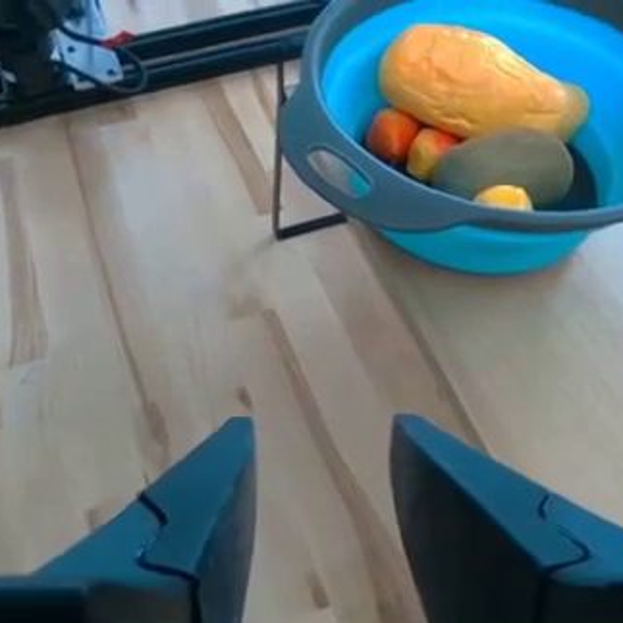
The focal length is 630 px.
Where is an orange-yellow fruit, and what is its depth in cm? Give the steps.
Position in the image: (458, 80)
Endpoints: (387, 52), (579, 127)
Apparent span = √((579 − 387)² + (127 − 52)²) = 206 px
Actual span ≈ 11.5 cm
Distance from the camera = focal length × actual span ÷ apparent span = 630 × 11.5 ÷ 206 = 35.2 cm
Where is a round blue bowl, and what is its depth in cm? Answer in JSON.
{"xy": [602, 45], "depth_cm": 34.6}
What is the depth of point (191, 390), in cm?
46.7
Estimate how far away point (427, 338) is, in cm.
31.7
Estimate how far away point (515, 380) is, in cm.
30.4
